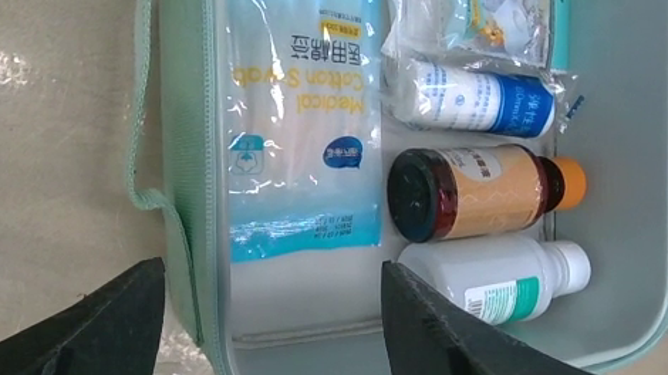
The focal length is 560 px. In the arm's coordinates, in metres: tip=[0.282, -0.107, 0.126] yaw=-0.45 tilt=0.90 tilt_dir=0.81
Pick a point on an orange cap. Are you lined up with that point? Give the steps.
Orange cap: pixel (572, 172)
Going straight down, the gripper lands at: (236, 255)
Gap right in the image ≈ 0.188 m
Gap up in the image ≈ 0.030 m
Image right, in the arm's axes = (cos(yaw), sin(yaw)) = (cos(-0.45), sin(-0.45)) = (0.900, -0.435)
Image up, in the arm's axes = (-sin(yaw), cos(yaw)) = (0.435, 0.900)
Move = gap right · image right + gap up · image up = 0.188 · (0.900, -0.435) + 0.030 · (0.435, 0.900) = (0.182, -0.055) m
Target = tip + move = (0.282, -0.107) + (0.182, -0.055) = (0.464, -0.162) m
Length of the move = √(0.182² + (-0.055)²) = 0.190 m
Lined up (within 0.02 m)? 0.190 ≥ 0.02, so no
